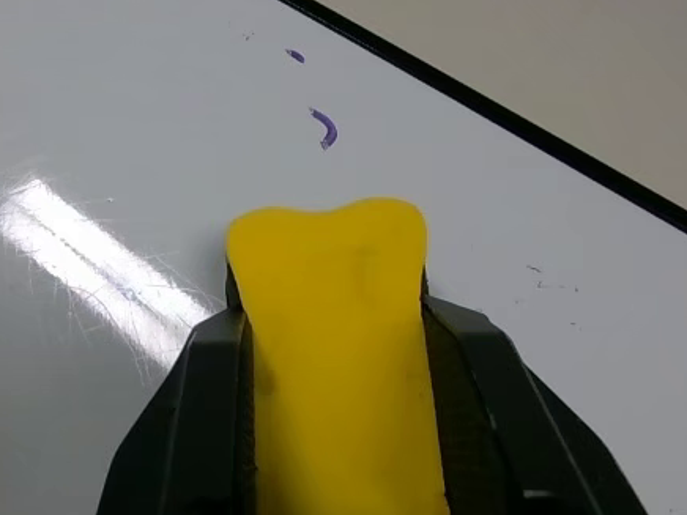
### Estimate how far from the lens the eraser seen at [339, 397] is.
8.8 cm

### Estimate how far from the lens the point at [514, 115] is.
13.7 cm

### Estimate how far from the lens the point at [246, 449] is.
7.2 cm

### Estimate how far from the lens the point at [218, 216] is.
12.1 cm

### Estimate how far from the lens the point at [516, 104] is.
13.8 cm

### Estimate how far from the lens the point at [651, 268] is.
12.5 cm

